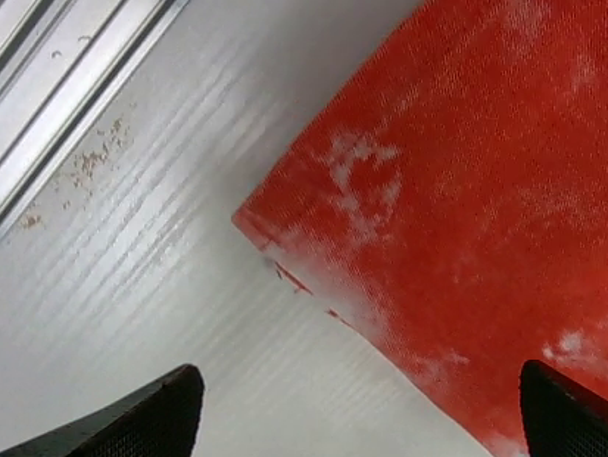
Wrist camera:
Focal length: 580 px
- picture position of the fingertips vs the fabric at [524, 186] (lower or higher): lower
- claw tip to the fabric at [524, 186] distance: 9.2cm
